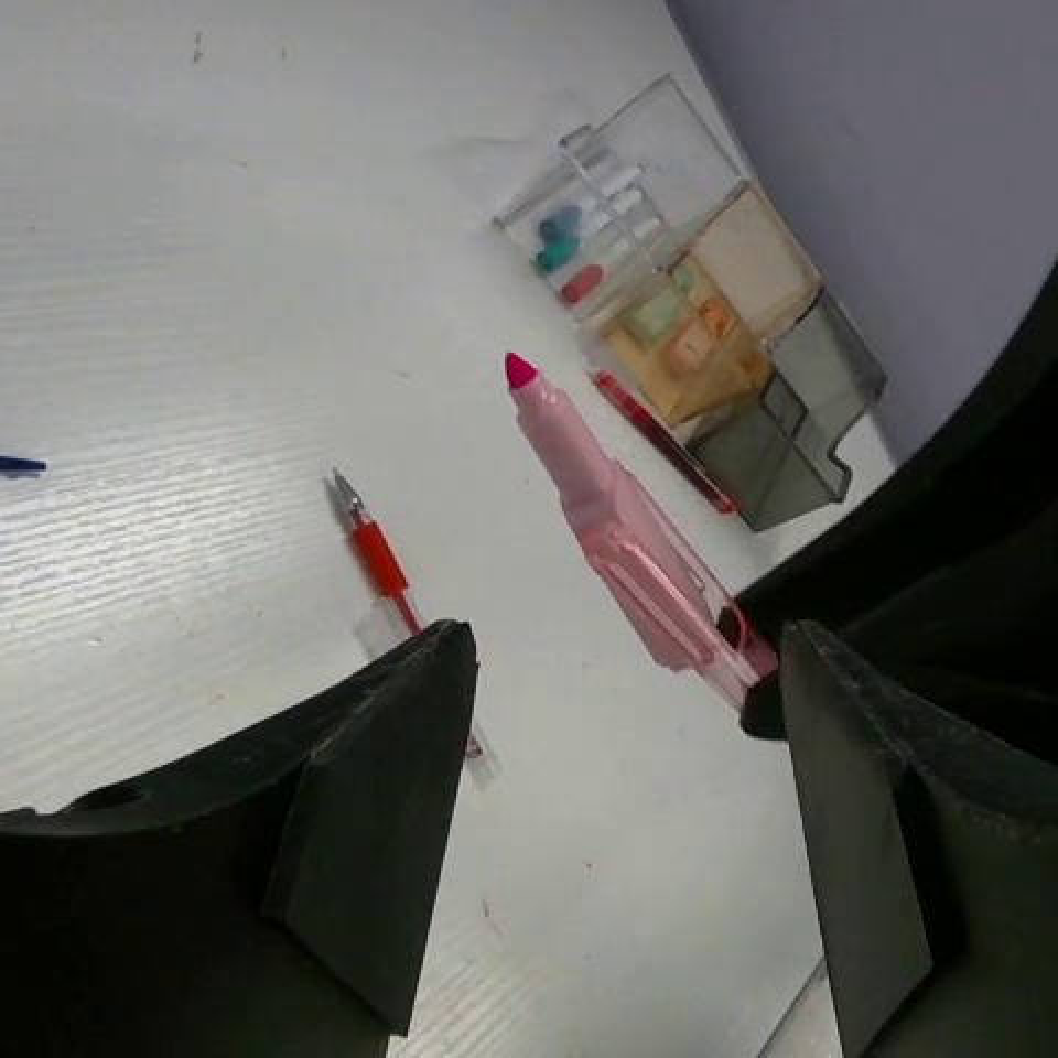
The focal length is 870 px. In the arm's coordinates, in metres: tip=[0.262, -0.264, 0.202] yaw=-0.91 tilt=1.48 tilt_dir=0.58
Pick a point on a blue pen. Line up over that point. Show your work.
Blue pen: pixel (3, 463)
Going straight down, the gripper lands at: (223, 828)
Error right in the image ~ -0.092 m
Error up in the image ~ 0.089 m
Image right, in the arm's axes = (cos(yaw), sin(yaw)) = (cos(-0.91), sin(-0.91)) = (0.614, -0.790)
Image up, in the arm's axes = (-sin(yaw), cos(yaw)) = (0.790, 0.614)
Move = error right * image right + error up * image up = -0.092 * (0.614, -0.790) + 0.089 * (0.790, 0.614) = (0.014, 0.127) m
Goal = tip + move = (0.262, -0.264) + (0.014, 0.127) = (0.276, -0.137) m
Length of the move = sqrt(0.014**2 + 0.127**2) = 0.128 m
Lined up before moving (within 0.02 m)? 0.128 >= 0.02, so no
